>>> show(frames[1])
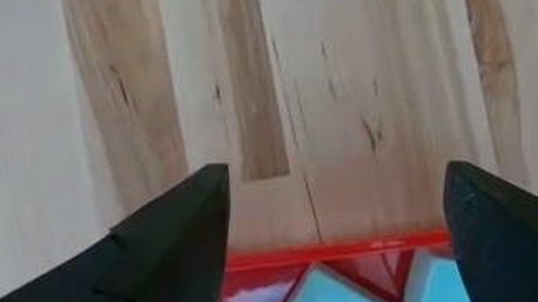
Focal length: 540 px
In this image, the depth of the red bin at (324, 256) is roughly 233 mm.
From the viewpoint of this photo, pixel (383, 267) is 234 mm away.
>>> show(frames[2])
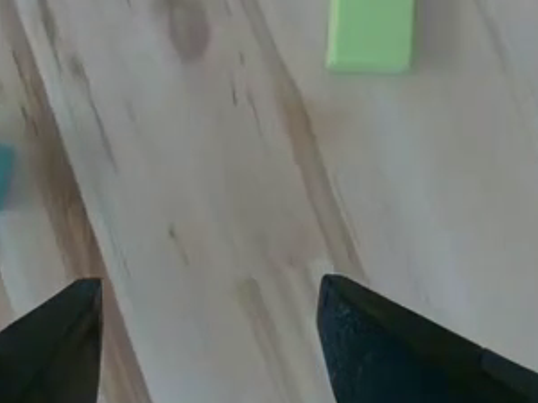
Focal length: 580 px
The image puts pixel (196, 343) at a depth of 236 mm.
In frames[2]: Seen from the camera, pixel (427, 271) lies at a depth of 244 mm.
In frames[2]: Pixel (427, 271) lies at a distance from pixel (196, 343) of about 97 mm.
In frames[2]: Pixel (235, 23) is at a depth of 240 mm.
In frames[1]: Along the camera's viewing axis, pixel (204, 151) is 241 mm out.
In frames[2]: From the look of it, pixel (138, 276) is 235 mm from the camera.
